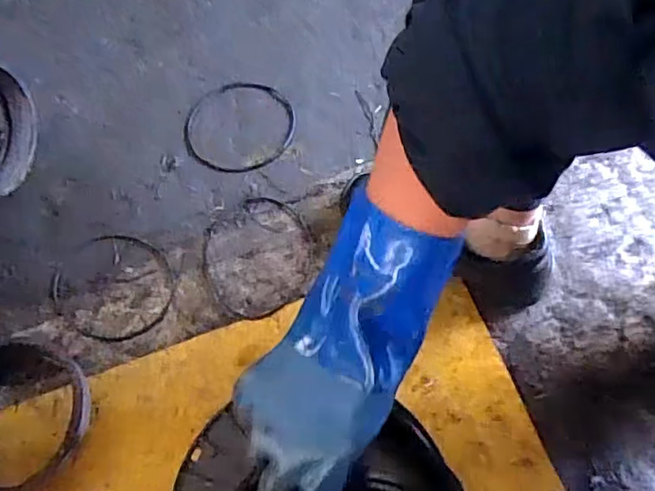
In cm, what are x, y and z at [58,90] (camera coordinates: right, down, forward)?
(-39.8, -22.9, 85.4)

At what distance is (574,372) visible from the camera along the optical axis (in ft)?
2.10

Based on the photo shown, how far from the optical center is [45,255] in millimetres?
762

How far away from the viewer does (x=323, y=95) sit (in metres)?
0.83

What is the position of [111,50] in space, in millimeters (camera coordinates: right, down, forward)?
(-333, -302, 891)

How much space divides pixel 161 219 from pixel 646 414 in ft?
2.03

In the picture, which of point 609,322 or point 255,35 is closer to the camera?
point 609,322

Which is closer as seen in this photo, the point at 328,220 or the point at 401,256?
the point at 401,256

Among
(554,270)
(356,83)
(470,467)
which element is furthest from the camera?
(356,83)

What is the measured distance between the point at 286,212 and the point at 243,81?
9.08 inches

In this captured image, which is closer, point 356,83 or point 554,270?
point 554,270

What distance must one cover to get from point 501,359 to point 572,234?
185 mm

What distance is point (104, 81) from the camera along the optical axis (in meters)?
0.86

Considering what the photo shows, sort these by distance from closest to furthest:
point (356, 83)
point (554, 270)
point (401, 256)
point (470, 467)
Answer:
1. point (401, 256)
2. point (470, 467)
3. point (554, 270)
4. point (356, 83)

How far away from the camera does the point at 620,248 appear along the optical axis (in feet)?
2.29

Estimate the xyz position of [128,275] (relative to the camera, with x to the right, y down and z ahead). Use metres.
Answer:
(-0.254, 0.039, 0.742)

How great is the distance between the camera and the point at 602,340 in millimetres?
656

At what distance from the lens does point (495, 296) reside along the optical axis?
2.261 ft

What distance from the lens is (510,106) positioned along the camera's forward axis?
0.923 ft

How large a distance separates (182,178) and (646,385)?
0.62 m

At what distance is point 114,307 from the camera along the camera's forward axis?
727mm

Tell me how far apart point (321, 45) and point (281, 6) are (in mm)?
104

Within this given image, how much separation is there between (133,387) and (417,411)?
1.083ft
